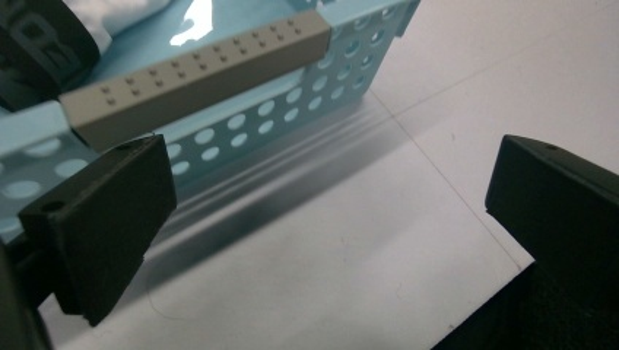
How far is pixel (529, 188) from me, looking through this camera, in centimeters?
Around 8 centimeters.
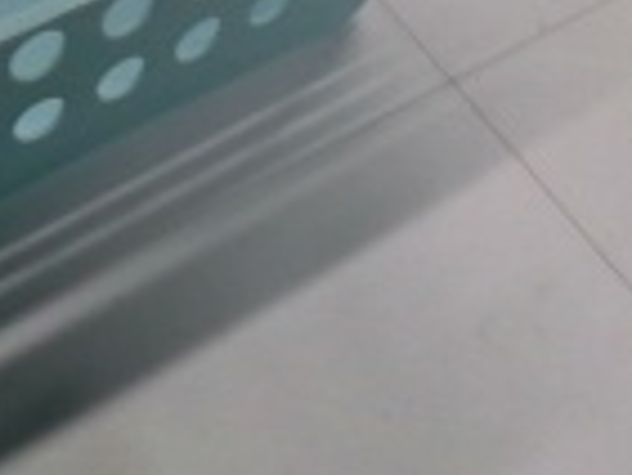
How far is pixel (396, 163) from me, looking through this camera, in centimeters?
Around 18 centimeters.
